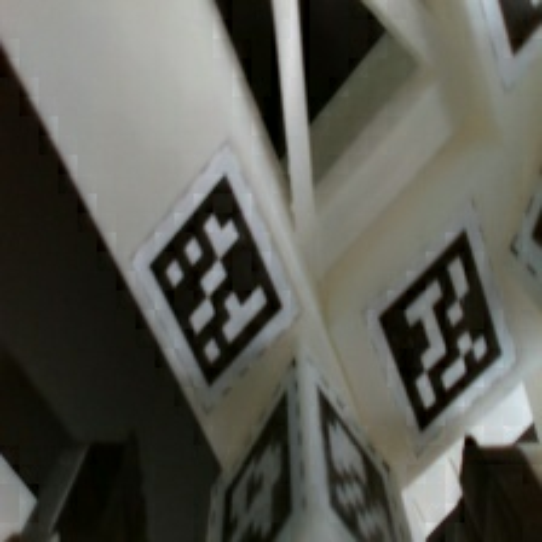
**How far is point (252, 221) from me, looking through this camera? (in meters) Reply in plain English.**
In camera coordinates, point (252, 221) has a depth of 0.077 metres.

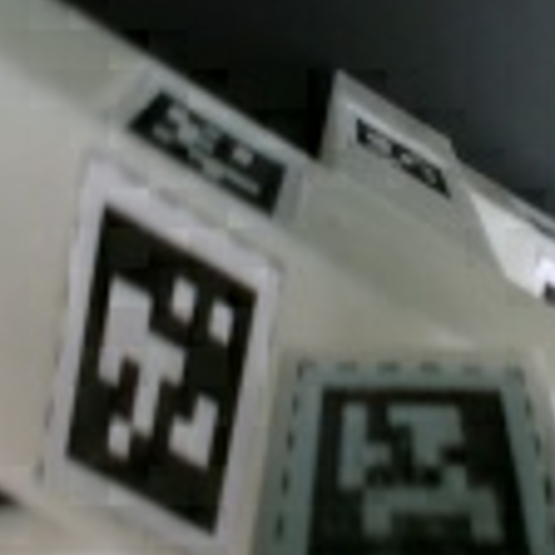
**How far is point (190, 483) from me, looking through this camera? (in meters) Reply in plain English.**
In camera coordinates, point (190, 483) has a depth of 0.104 metres.

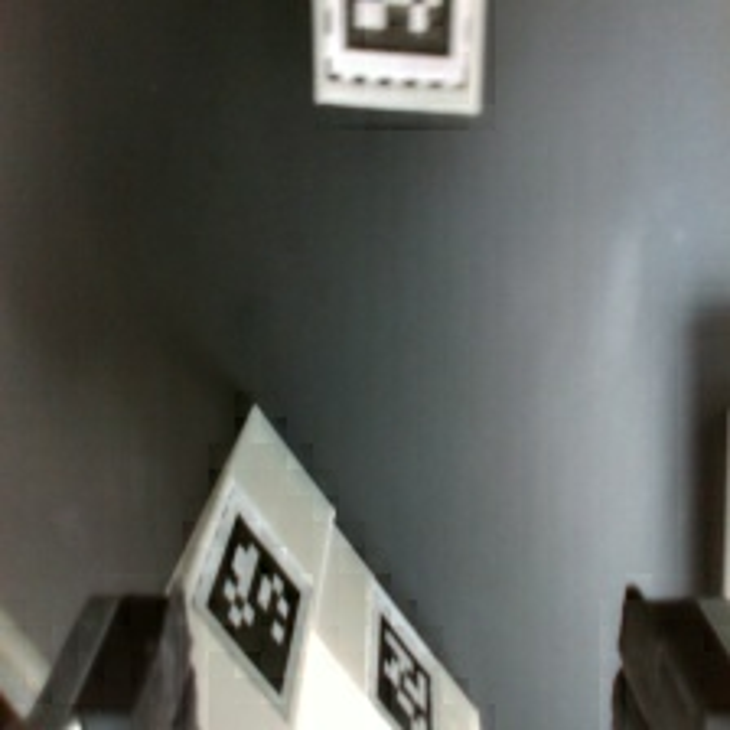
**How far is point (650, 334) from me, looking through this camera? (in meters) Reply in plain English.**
In camera coordinates, point (650, 334) has a depth of 0.131 metres.

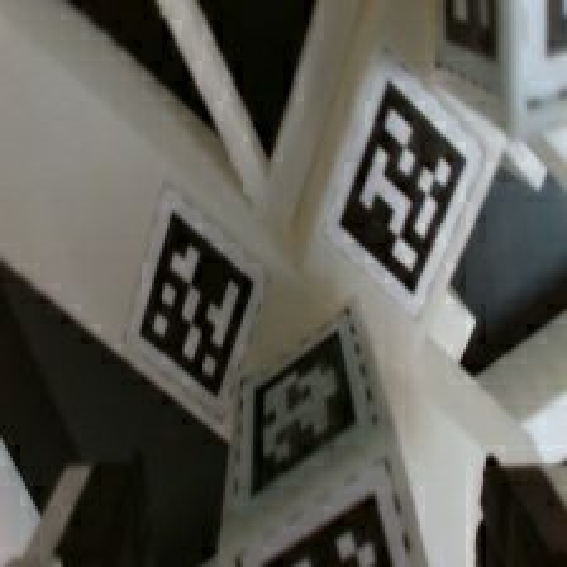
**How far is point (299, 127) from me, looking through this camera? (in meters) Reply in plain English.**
In camera coordinates, point (299, 127) has a depth of 0.093 metres.

